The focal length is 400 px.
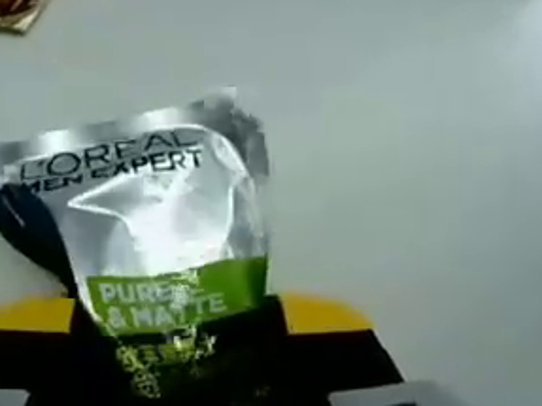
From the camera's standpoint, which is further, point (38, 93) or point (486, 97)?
point (486, 97)

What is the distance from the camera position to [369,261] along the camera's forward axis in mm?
149

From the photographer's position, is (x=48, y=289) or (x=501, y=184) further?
(x=501, y=184)

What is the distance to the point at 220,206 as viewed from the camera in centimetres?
11.9

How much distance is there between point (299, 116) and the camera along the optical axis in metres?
0.165

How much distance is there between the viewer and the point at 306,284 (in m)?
0.141

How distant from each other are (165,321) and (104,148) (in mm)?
56

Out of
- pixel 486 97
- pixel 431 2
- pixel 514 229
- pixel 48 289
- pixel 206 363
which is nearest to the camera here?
pixel 206 363

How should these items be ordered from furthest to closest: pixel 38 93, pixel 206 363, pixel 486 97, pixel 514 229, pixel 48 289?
pixel 486 97 > pixel 514 229 > pixel 38 93 > pixel 48 289 > pixel 206 363

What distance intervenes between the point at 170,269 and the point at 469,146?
0.155m

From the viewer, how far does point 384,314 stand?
0.144 m

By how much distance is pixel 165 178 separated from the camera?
0.115 m

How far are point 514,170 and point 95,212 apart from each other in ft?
0.646

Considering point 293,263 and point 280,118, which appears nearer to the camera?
point 293,263

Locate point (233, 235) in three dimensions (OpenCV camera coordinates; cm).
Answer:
(-1.1, 0.9, 11.6)

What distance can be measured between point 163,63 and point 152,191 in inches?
2.97

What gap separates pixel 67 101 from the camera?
14.2 centimetres

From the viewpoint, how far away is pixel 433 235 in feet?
0.525

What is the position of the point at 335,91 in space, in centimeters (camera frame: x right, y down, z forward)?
(3.0, -4.8, 17.4)

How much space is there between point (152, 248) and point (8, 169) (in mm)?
53

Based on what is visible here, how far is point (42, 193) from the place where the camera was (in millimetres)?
101

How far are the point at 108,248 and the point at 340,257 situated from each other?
83mm

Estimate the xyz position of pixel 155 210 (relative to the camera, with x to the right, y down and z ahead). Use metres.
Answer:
(-0.032, 0.003, 0.108)
